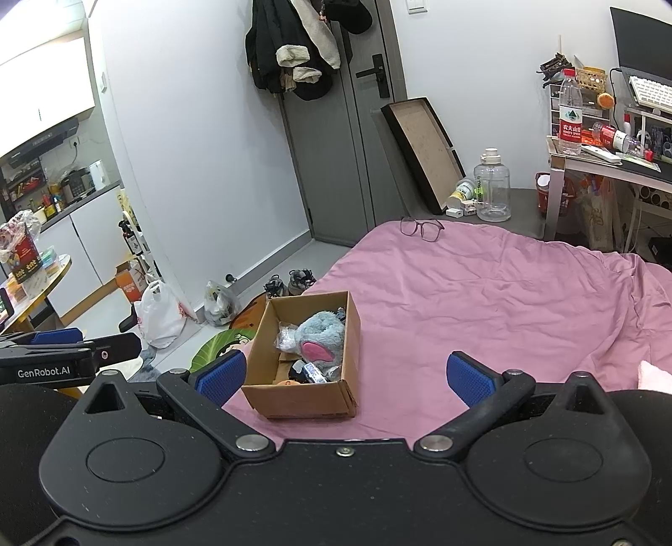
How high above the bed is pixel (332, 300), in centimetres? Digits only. 7.8
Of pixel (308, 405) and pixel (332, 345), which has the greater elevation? pixel (332, 345)
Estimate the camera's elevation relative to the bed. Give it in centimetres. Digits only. 40.7
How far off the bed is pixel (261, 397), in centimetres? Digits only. 7.0
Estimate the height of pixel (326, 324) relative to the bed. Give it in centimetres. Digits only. 8.6
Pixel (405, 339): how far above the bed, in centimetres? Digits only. 0.0
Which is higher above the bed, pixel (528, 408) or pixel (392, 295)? pixel (528, 408)
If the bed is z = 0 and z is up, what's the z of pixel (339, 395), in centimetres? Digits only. 6.6
